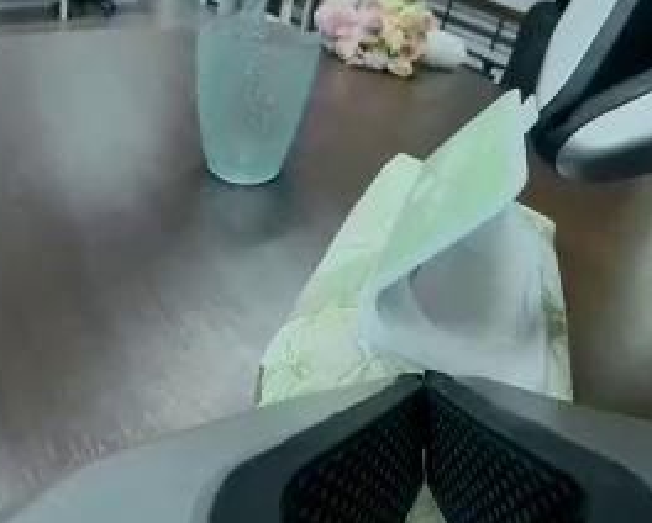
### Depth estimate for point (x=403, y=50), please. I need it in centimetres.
55.6 centimetres from the camera.

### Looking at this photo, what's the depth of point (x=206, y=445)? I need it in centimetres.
Maybe 7.9 centimetres.

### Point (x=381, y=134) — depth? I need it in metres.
0.365 metres or so.

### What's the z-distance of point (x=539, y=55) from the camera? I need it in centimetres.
It's 74.9 centimetres away.

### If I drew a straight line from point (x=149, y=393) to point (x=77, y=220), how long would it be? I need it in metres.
~0.112 metres

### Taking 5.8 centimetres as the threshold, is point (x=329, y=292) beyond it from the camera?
Yep.

